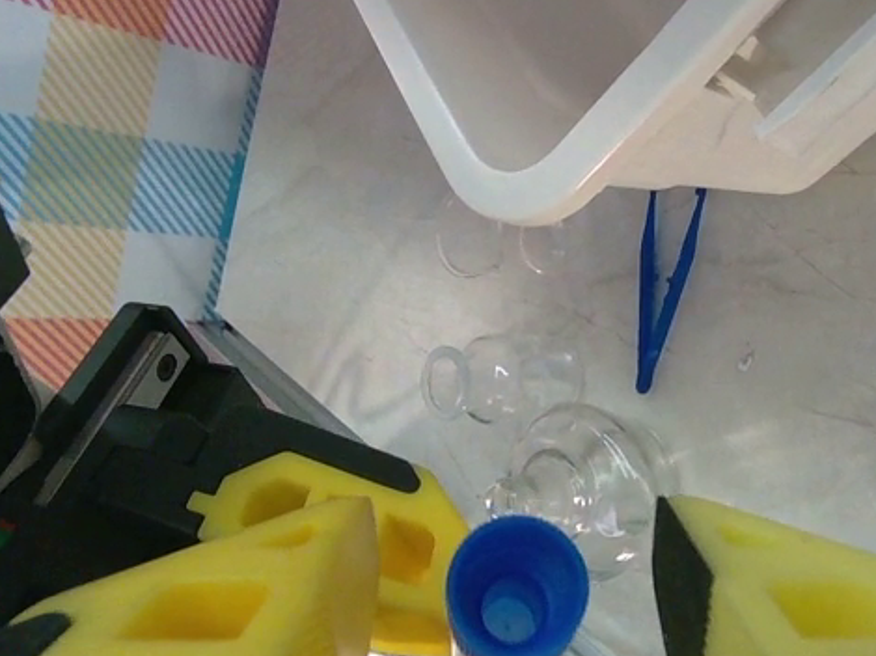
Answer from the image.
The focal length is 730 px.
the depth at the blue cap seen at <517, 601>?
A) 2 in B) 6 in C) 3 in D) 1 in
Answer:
C)
